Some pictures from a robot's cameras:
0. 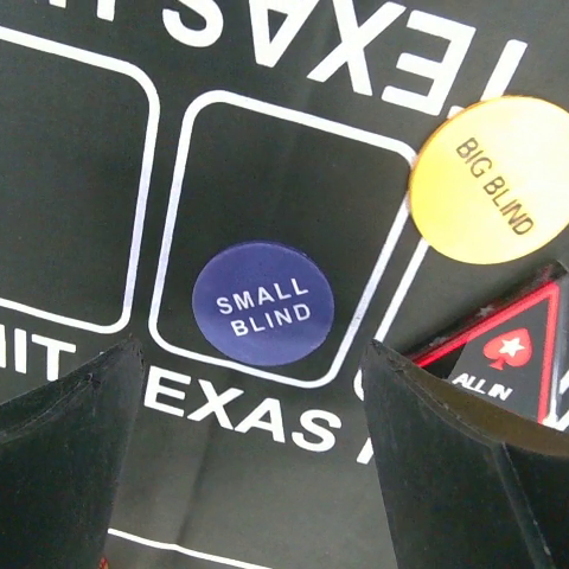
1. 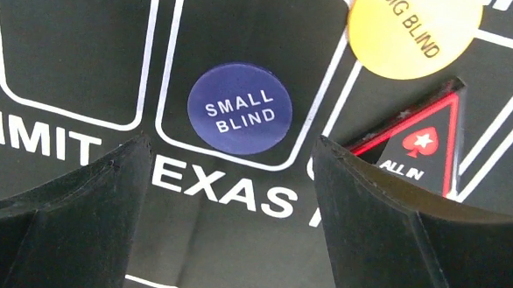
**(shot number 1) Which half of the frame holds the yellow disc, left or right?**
Right

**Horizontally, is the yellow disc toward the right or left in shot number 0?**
Right

